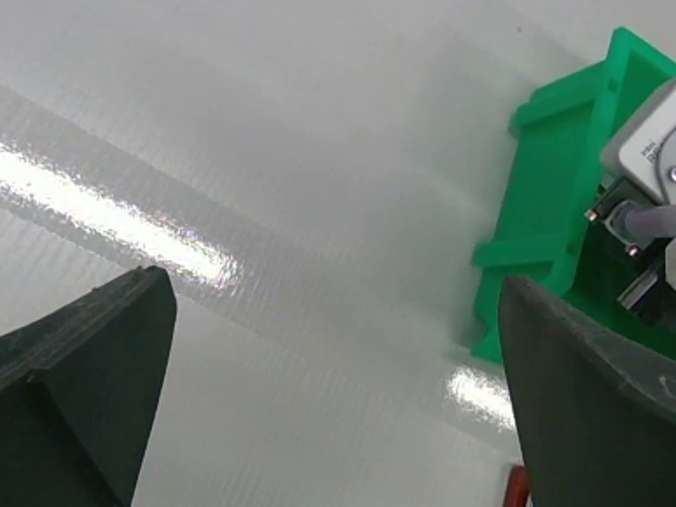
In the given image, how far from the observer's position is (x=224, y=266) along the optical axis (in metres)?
0.339

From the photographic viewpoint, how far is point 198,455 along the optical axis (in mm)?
329

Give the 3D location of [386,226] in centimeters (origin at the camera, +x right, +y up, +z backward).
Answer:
(2.6, 1.5, -37.2)

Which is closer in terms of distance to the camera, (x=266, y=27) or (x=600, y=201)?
(x=600, y=201)

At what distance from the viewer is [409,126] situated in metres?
0.380

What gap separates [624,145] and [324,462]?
218mm

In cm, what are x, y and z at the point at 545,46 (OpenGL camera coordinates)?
(13.4, 13.4, -42.2)

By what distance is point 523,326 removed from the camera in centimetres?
12.4

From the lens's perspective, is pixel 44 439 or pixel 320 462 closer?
pixel 44 439

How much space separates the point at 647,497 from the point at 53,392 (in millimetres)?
74

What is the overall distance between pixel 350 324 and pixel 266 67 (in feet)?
0.470

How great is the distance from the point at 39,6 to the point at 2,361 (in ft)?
0.901

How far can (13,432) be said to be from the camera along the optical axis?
0.082 metres

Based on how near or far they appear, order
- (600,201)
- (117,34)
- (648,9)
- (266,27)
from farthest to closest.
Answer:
(648,9) > (266,27) > (117,34) > (600,201)

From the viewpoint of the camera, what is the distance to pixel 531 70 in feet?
1.367

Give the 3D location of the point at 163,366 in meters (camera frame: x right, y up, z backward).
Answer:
(-0.037, -0.024, -0.142)

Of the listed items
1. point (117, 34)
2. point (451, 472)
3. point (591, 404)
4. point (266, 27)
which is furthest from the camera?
point (451, 472)

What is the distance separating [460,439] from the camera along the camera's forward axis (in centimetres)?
38.1

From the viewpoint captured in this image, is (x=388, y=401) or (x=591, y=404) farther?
(x=388, y=401)

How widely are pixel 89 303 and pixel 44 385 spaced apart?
30 millimetres

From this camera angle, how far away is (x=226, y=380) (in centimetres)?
33.6

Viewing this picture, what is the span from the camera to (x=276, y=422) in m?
0.344

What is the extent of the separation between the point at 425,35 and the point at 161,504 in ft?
0.944
